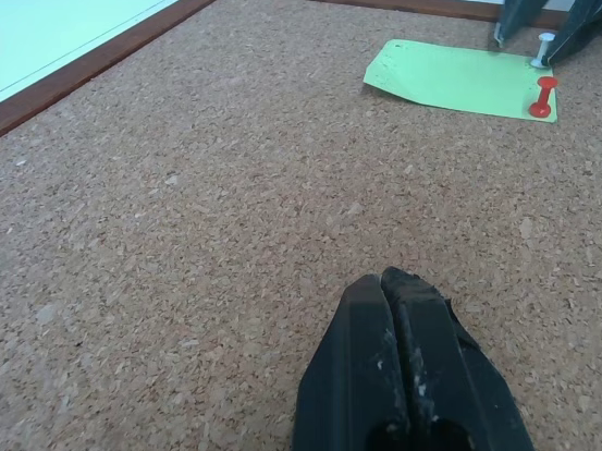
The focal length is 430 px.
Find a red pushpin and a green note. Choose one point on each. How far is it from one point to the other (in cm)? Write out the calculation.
Red pushpin: pixel (540, 109), depth ≈ 15.7 cm
Green note: pixel (482, 82), depth ≈ 17.7 cm
Difference in the image plane ≈ 2.3 cm
Depth difference = 17.7 - 15.7 = 2.0 cm
Distance = sqrt(difference in the image plane^2 + depth difference^2) = sqrt(2.3^2 + 2.0^2) = 3.0 cm
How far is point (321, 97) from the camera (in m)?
0.17
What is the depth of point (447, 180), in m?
0.14
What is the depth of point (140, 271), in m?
0.12
